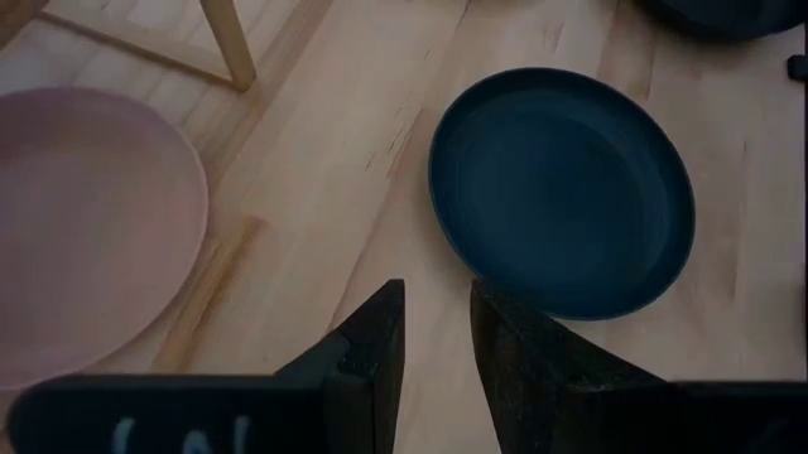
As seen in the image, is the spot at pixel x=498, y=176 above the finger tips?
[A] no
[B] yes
B
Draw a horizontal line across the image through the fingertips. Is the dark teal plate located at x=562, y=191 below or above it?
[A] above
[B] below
A
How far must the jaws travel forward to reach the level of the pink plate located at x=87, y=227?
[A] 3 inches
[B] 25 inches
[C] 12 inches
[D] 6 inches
D
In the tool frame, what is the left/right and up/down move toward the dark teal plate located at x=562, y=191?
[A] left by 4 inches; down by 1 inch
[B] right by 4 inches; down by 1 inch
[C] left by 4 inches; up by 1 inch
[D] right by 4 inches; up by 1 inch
B
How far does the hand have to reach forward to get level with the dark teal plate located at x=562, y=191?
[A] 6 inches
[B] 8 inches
B
